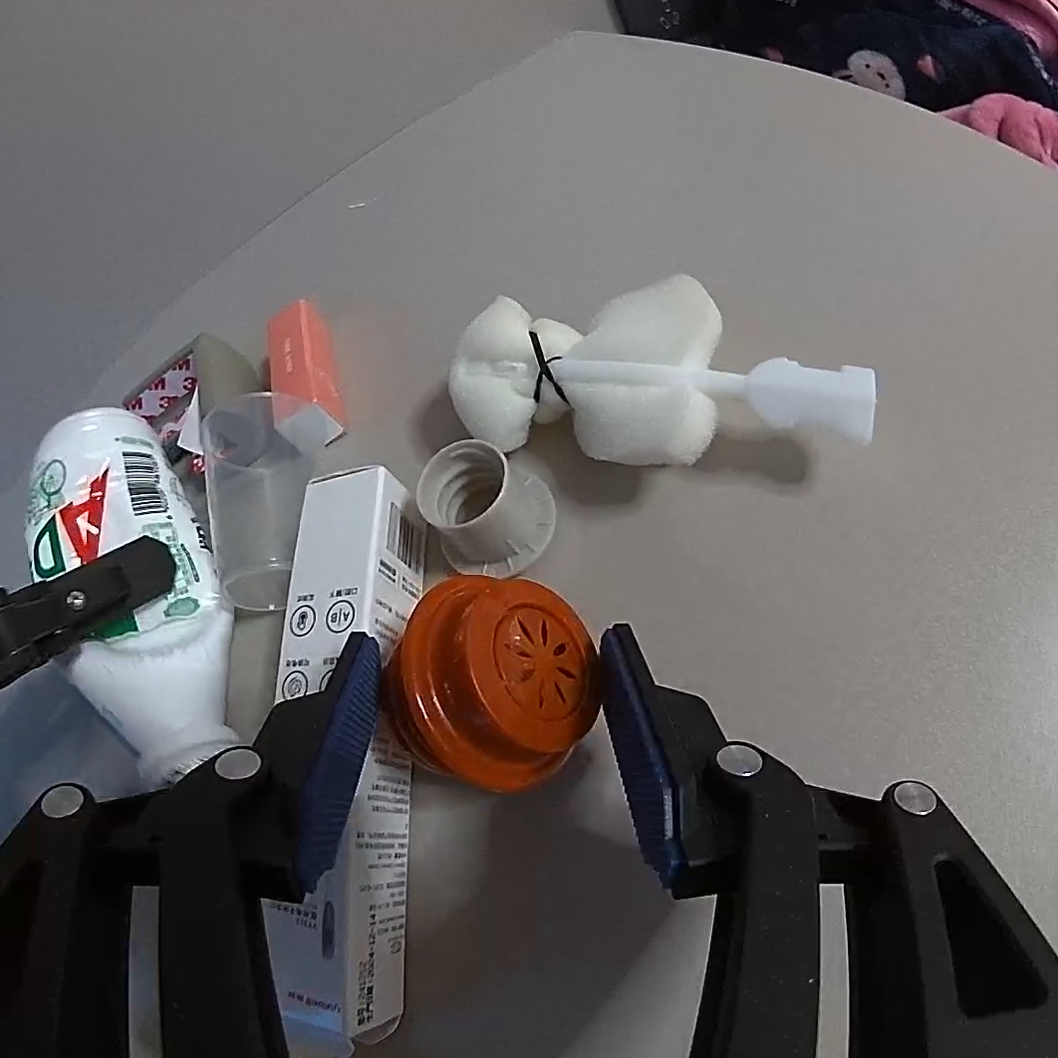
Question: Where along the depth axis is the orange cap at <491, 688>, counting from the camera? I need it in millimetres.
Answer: Approximately 103 millimetres.

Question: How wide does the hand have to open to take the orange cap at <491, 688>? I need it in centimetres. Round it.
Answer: I'd put it at 4 centimetres.

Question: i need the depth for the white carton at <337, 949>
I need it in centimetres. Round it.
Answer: The depth is 10 centimetres.

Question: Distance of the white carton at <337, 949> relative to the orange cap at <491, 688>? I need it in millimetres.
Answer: roughly 68 millimetres

